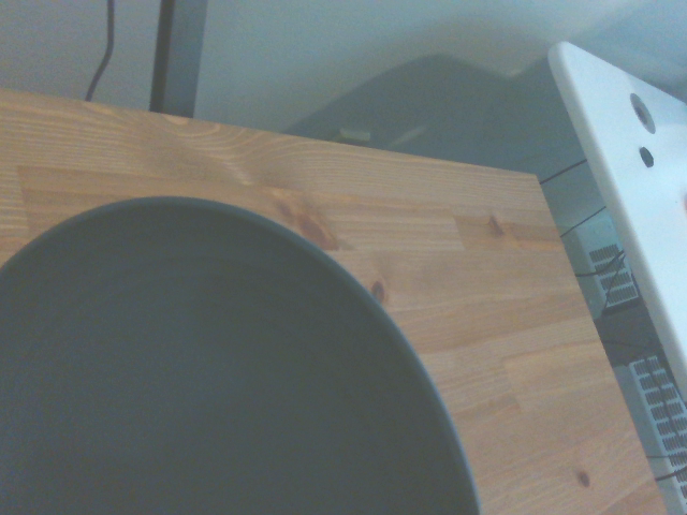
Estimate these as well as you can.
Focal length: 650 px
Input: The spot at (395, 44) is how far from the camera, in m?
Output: Roughly 0.873 m
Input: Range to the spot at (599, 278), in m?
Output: Roughly 2.148 m
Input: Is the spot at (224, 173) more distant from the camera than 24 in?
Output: No
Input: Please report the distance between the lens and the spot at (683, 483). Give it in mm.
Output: Roughly 2001 mm
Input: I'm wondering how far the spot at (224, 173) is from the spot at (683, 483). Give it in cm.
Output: Roughly 208.9 cm
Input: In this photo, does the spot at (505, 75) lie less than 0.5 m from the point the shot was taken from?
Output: No
